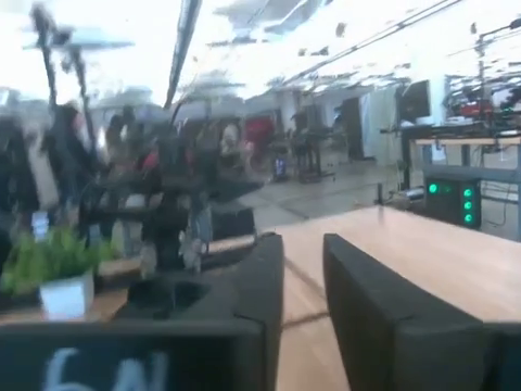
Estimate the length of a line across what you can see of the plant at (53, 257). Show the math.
Actual span ≈ 7.9 cm
Opposite edges: (46, 235), (60, 279)
Span in pixels = √((60 - 46)² + (279 - 235)²) = 46 px
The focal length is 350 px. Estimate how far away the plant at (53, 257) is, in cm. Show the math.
Distance from the camera = focal length × actual span / span in pixels = 350 × 7.9 / 46 = 60.1 cm
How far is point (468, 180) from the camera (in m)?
3.112
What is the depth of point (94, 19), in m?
3.233
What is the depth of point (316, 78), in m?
4.145
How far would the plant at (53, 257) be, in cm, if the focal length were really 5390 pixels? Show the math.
Distance from the camera = focal length × actual span / span in pixels = 5390 × 7.9 / 46 = 925.7 cm
